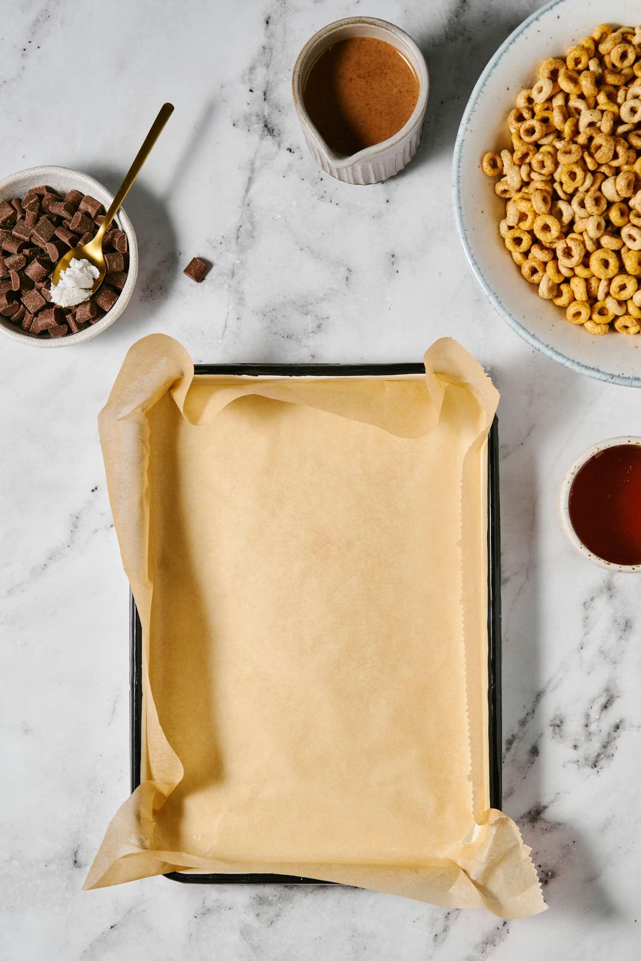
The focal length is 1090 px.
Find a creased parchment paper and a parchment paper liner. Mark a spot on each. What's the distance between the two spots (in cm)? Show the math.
Creased parchment paper: pixel (311, 628), depth ≈ 56.2 cm
Parchment paper liner: pixel (388, 411), depth ≈ 55.6 cm
Difference across the image ≈ 11.8 cm
Depth difference = 56.2 - 55.6 = 0.6 cm
Distance = √(difference across the image² + depth difference²) = √(11.8² + 0.6²) = 11.8 cm
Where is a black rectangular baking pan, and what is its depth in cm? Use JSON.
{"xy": [490, 613], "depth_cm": 55.1}
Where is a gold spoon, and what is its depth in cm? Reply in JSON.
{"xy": [116, 204], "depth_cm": 56.6}
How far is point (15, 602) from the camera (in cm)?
59.9
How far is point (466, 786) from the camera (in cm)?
55.3
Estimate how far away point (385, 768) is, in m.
0.557
